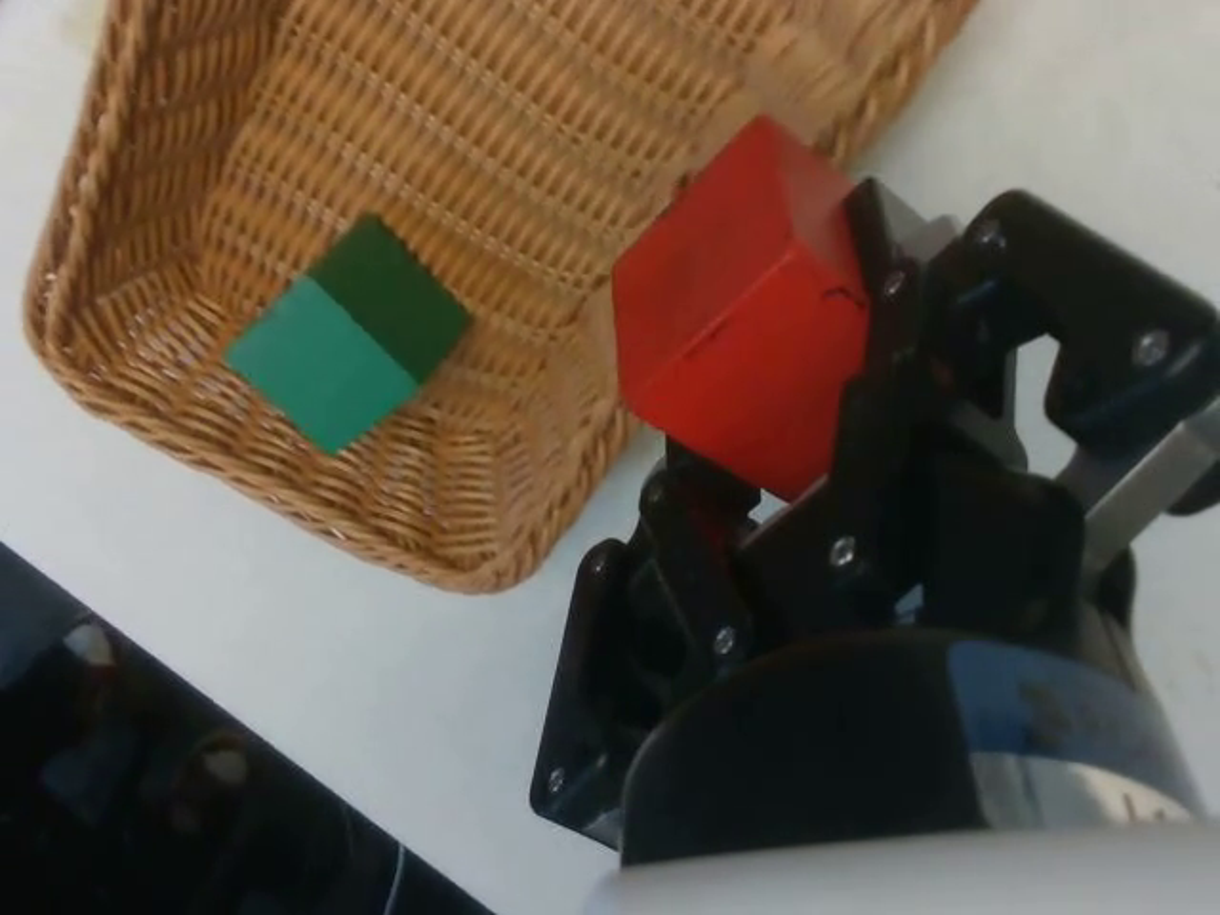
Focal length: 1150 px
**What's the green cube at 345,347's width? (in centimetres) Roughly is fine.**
Something like 7 cm.

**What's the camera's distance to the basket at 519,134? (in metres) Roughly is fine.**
0.37 m, roughly.

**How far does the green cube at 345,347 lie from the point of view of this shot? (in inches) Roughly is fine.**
It's roughly 14 in from the lens.

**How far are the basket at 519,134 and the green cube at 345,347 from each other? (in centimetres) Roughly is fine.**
roughly 9 cm

